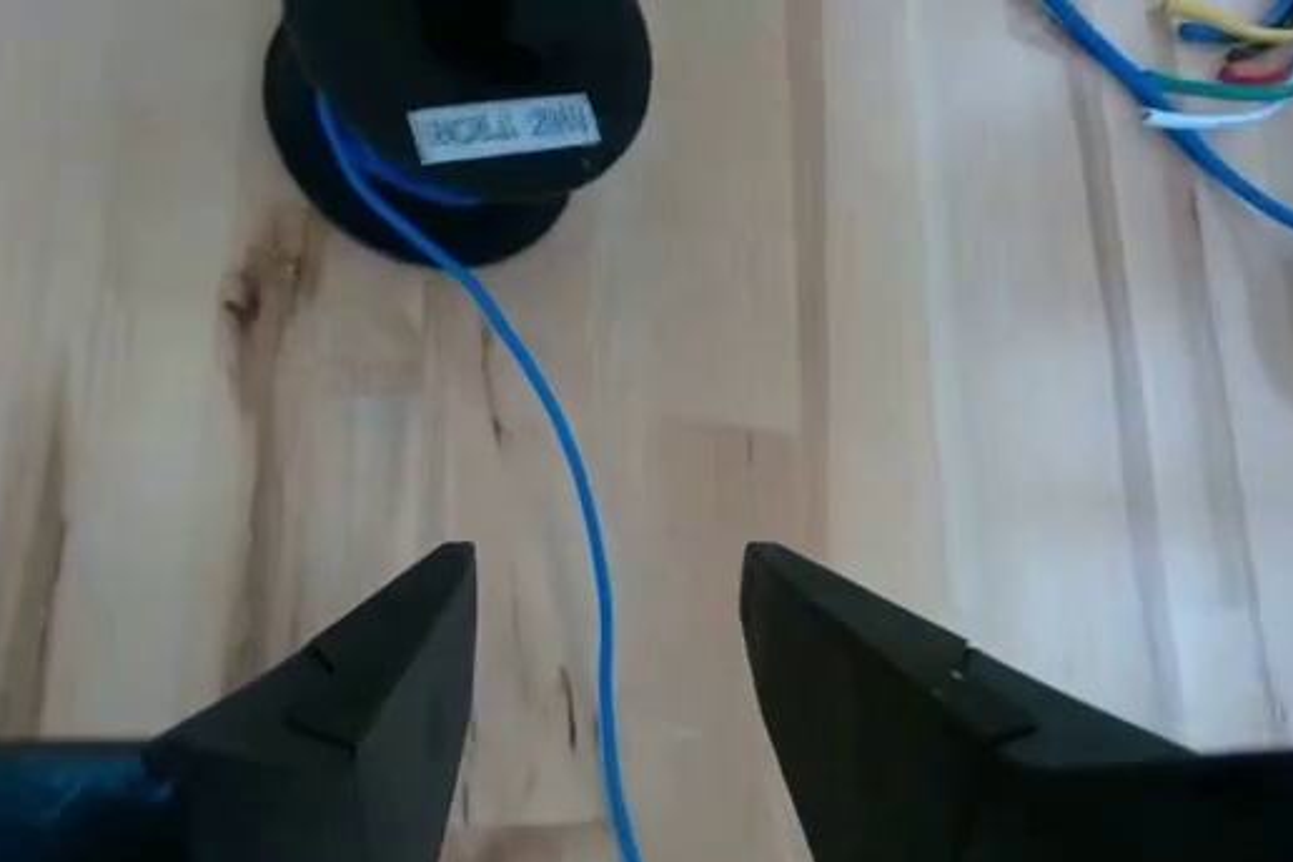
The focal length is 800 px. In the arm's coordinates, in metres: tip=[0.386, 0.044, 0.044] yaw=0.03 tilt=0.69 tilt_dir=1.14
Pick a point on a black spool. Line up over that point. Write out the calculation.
Black spool: at (399, 58)
Going straight down, the gripper lands at: (501, 598)
Error right in the image ≈ -0.032 m
Error up in the image ≈ 0.084 m
Image right, in the arm's axes = (cos(yaw), sin(yaw)) = (cos(0.03), sin(0.03)) = (1.000, 0.030)
Image up, in the arm's axes = (-sin(yaw), cos(yaw)) = (-0.030, 1.000)
Move = error right × image right + error up × image up = -0.032 × (1.000, 0.030) + 0.084 × (-0.030, 1.000) = (-0.035, 0.083) m
New position = tip + move = (0.386, 0.044) + (-0.035, 0.083) = (0.351, 0.127) m
Distance to move = √((-0.035)² + 0.083²) = 0.090 m
Lined up before moving (within 0.02 m)? 0.090 ≥ 0.02, so no
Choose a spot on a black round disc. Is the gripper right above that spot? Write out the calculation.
Black round disc: at (482, 234)
Going straight down, the gripper lands at: (501, 598)
Error right in the image ≈ -0.008 m
Error up in the image ≈ 0.074 m
Image right, in the arm's axes = (cos(yaw), sin(yaw)) = (cos(0.03), sin(0.03)) = (1.000, 0.030)
Image up, in the arm's axes = (-sin(yaw), cos(yaw)) = (-0.030, 1.000)
Move = error right × image right + error up × image up = -0.008 × (1.000, 0.030) + 0.074 × (-0.030, 1.000) = (-0.010, 0.074) m
New position = tip + move = (0.386, 0.044) + (-0.010, 0.074) = (0.376, 0.118) m
Distance to move = √((-0.010)² + 0.074²) = 0.075 m
Lined up (within 0.02 m)? 0.075 ≥ 0.02, so no
